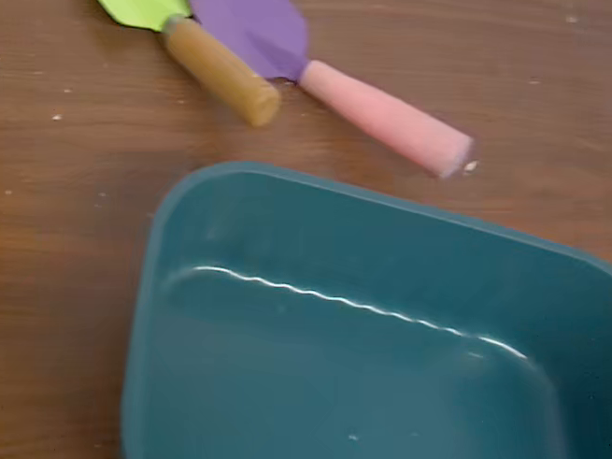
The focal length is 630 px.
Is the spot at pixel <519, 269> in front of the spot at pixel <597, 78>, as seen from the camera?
Yes
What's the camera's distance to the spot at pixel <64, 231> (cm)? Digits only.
30.6
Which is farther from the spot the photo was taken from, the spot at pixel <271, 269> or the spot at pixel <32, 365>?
spot at pixel <271, 269>
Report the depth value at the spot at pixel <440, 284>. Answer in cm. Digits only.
34.5
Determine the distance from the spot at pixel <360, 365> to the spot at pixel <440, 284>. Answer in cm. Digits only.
5.3
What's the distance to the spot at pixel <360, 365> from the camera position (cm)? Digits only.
33.6
